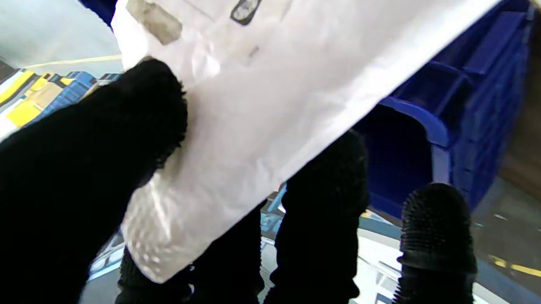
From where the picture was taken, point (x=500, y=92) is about 27.1 centimetres away.
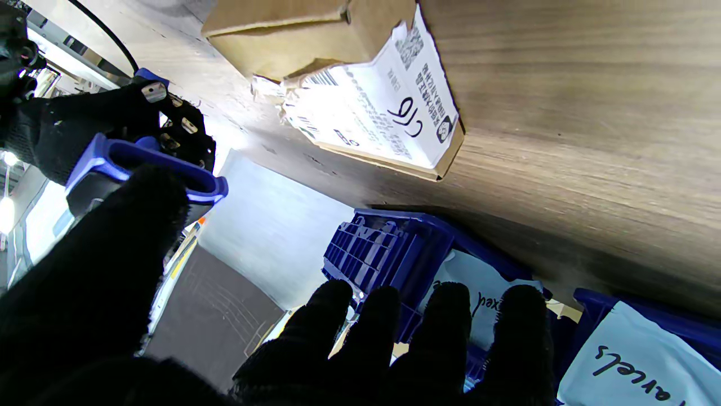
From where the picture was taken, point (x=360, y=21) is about 9.8 centimetres away.
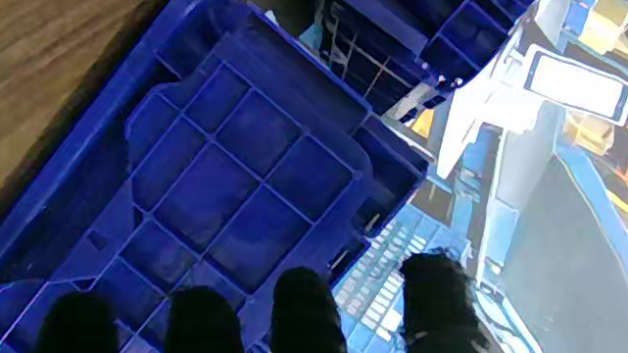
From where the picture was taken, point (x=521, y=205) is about 60.2 centimetres away.
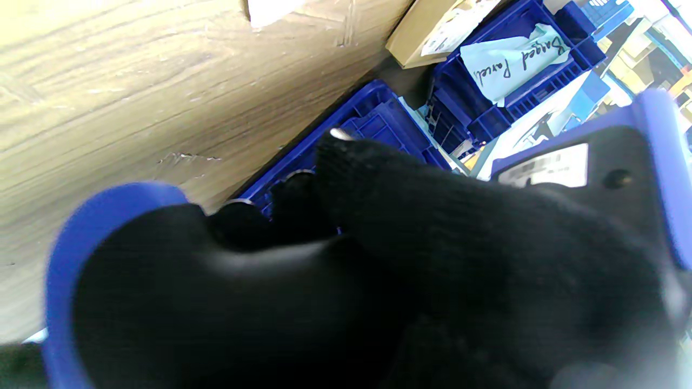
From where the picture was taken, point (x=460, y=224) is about 6.9 centimetres away.
